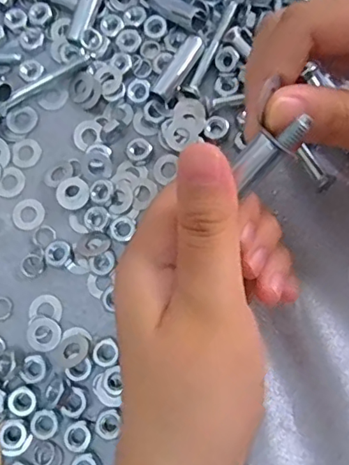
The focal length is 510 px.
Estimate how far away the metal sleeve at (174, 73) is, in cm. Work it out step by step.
Endpoints: (201, 37), (157, 99)
Real size ≈ 4.0 cm
Size in pixels = √((201 - 157)² + (99 - 37)²) = 76 px
Distance = focal length · real size / size in pixels = 510 · 4.0 / 76 = 26.8 cm
